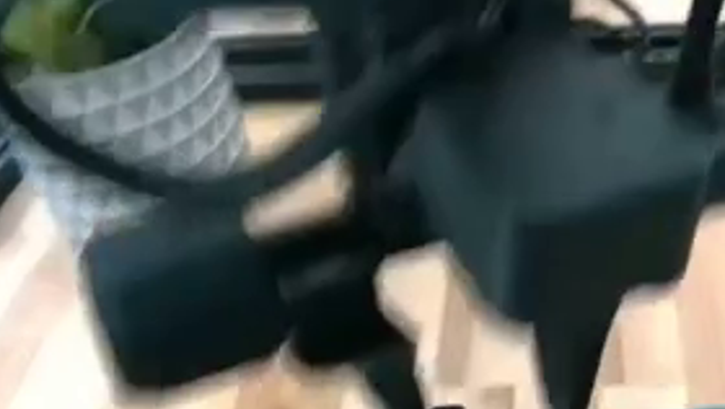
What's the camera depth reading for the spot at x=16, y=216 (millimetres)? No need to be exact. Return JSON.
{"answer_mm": 627}

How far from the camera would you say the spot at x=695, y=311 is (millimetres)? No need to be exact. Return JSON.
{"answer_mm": 438}

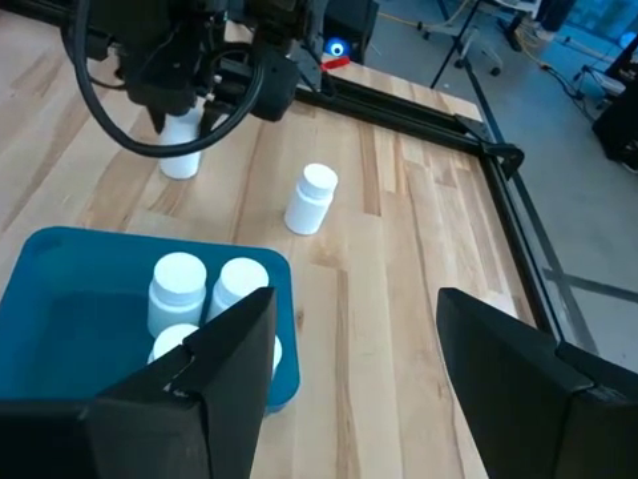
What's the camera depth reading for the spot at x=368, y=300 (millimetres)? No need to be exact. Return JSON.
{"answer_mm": 439}

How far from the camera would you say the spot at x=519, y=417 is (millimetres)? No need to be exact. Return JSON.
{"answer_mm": 74}

